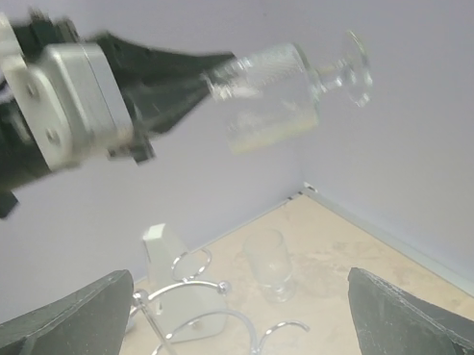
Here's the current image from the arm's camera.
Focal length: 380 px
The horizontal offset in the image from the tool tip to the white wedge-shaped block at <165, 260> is 11 cm left.
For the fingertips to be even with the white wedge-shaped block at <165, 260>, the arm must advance 24 cm.
